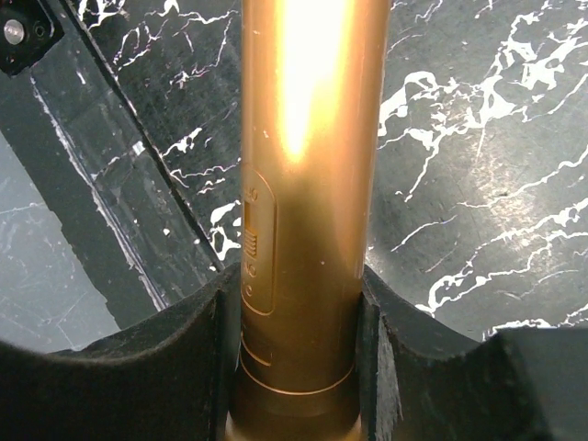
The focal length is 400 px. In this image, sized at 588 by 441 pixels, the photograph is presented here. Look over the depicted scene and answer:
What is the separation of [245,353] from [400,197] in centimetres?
20.6

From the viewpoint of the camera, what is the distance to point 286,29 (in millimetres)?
79

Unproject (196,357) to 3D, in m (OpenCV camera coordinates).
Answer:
(-0.021, 0.030, 0.088)

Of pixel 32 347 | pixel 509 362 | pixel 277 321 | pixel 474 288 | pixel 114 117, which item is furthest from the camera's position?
pixel 32 347

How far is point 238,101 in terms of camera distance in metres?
0.31

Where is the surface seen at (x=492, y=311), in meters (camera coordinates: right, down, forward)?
(0.146, 0.067, 0.282)

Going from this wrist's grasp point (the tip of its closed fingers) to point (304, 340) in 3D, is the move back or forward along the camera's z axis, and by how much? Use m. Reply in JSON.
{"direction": "back", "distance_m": 0.048}

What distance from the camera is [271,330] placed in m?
0.10

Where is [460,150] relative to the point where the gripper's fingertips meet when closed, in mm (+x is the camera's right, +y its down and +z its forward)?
(115, -68, 123)

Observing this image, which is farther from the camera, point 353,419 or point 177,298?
point 177,298

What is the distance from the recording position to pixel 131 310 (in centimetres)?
37.1

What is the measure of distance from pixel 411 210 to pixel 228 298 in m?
0.20

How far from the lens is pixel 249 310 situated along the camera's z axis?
0.11 m

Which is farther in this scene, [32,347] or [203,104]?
[32,347]

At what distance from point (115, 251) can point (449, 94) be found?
0.31 metres

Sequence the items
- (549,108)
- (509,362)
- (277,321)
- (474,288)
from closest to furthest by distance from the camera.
(509,362) → (277,321) → (549,108) → (474,288)

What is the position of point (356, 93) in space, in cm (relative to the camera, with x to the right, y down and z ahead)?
(1.3, -2.7, 8.3)

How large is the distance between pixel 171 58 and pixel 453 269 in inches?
10.75

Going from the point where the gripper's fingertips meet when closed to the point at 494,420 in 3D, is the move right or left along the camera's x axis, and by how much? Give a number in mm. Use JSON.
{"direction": "right", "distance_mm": 20}

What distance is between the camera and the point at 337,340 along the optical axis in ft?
0.34

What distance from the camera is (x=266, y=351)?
106mm

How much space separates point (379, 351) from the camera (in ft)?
0.29

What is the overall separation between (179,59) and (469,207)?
0.818 feet

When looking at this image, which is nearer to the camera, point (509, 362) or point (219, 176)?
point (509, 362)

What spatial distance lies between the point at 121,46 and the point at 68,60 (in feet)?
0.18

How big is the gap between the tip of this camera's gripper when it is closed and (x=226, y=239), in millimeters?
193

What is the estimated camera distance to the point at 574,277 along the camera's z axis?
0.863 feet
